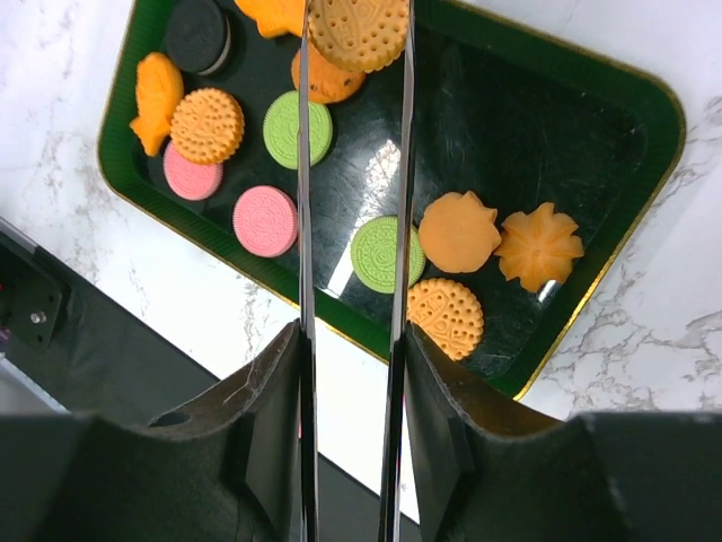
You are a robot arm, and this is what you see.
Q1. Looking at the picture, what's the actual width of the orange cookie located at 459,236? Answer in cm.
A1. 4.1cm

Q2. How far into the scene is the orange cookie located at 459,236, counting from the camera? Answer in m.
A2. 0.228m

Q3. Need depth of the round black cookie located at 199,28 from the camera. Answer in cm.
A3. 26.9cm

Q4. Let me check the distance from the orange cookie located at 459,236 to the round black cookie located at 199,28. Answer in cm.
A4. 20.3cm

